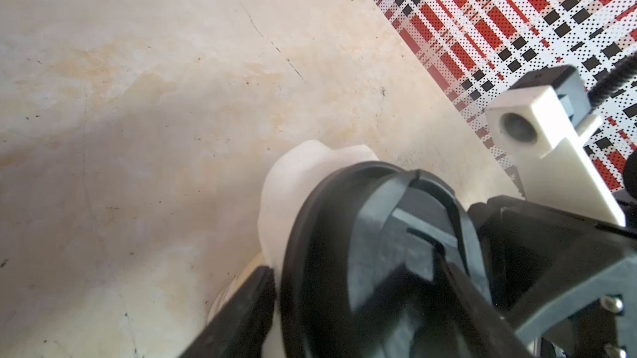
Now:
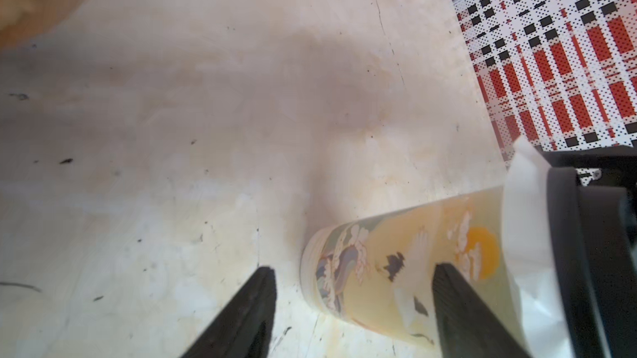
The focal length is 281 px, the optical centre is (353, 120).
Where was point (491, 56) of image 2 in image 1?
[406, 4]
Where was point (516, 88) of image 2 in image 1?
[439, 26]
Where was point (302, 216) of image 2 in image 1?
[187, 271]
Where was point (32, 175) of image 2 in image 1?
out of view
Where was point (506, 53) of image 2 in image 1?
out of view
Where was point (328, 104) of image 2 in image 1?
[199, 140]
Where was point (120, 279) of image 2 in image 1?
out of view
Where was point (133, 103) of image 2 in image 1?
out of view
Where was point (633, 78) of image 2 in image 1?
out of view
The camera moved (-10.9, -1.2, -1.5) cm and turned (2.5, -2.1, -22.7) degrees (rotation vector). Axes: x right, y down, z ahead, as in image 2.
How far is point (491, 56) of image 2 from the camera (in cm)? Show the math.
Same point in image 1: (406, 4)
Lens distortion: small, but non-square pixels can throw off triangulation
Estimated depth ≈ 73.0 cm
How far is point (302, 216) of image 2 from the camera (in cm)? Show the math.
Same point in image 1: (187, 271)
Lens distortion: small, but non-square pixels can throw off triangulation
Estimated depth ≈ 22.7 cm
